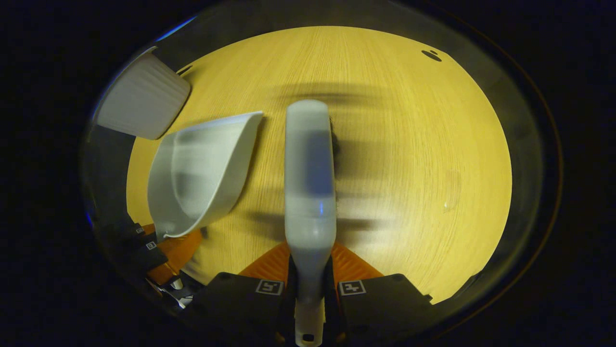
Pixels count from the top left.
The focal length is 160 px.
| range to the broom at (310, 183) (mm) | 103 |
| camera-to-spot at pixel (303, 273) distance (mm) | 92 |
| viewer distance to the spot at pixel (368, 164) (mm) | 139 |
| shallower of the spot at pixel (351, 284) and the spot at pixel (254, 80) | spot at pixel (351, 284) |
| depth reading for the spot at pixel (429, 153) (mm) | 129 |
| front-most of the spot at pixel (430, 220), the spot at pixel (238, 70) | spot at pixel (430, 220) |
